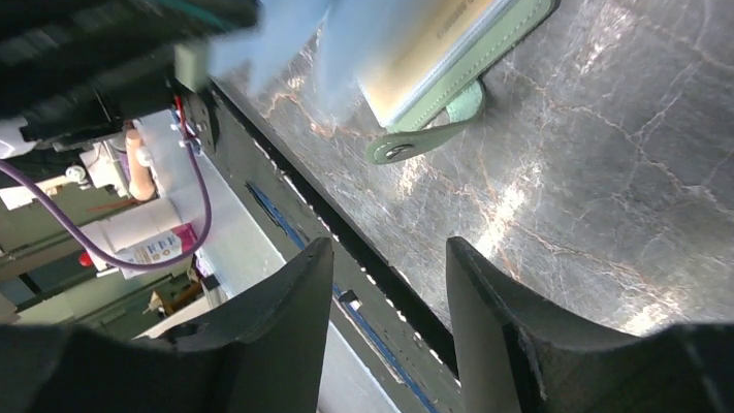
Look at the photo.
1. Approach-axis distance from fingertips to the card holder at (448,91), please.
2.5 inches
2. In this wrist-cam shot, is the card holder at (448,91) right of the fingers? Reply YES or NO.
YES
